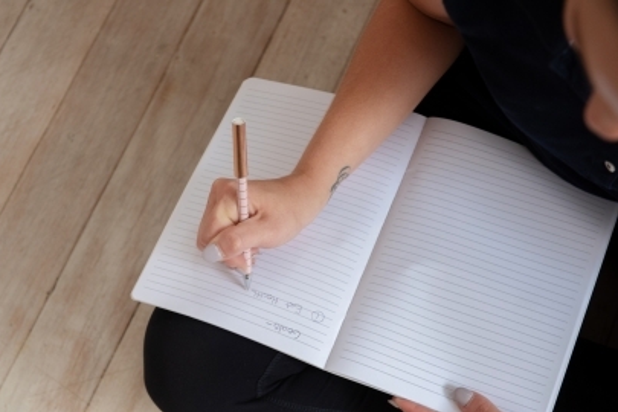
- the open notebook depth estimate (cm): 93
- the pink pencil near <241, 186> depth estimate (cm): 85
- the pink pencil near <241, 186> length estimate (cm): 13
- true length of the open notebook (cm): 36
